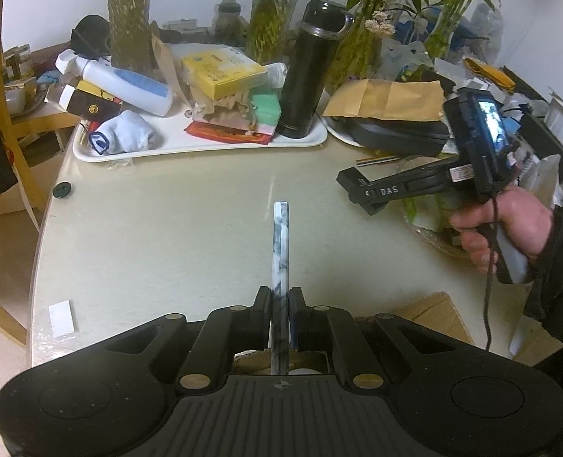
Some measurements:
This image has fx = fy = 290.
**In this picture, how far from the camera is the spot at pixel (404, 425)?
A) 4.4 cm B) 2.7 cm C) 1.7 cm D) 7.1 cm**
A)

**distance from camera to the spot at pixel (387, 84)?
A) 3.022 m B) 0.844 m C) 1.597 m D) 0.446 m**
D)

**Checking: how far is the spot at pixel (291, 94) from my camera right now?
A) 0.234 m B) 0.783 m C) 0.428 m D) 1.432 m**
C)

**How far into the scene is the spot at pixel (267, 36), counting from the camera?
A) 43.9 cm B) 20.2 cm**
A)

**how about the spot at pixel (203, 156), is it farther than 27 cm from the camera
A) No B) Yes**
B)

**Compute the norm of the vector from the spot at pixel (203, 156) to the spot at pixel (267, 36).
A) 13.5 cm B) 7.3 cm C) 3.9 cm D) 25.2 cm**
D)

